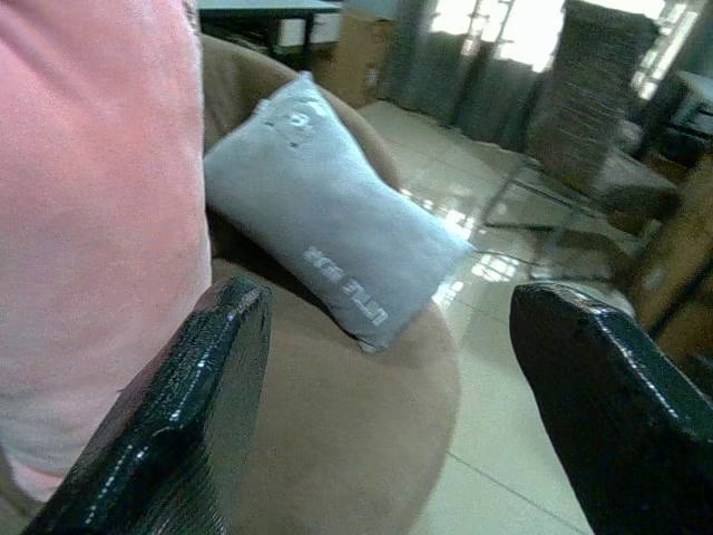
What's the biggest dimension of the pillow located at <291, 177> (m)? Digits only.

0.369

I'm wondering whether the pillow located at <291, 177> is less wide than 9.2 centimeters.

no

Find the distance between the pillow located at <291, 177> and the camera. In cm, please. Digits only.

63.8

